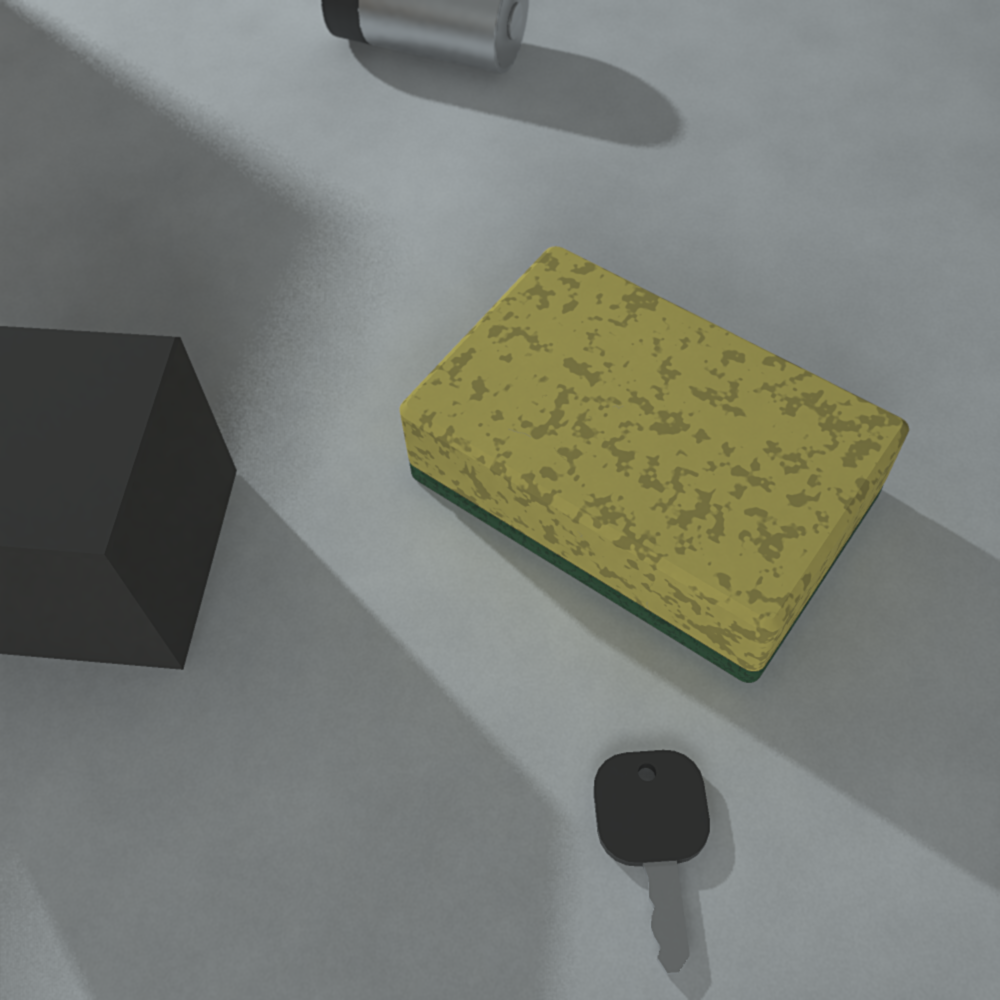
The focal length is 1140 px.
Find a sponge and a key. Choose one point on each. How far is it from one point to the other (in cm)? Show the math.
Sponge: pixel (652, 456), depth ≈ 26.2 cm
Key: pixel (655, 833), depth ≈ 24.4 cm
Difference in the image plane ≈ 8.1 cm
Depth difference = 26.2 − 24.4 = 1.8 cm
Distance = √(difference in the image plane² + depth difference²) = √(8.1² + 1.8²) = 8.3 cm
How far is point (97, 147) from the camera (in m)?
0.37
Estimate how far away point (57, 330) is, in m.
0.26
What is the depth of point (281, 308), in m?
0.33
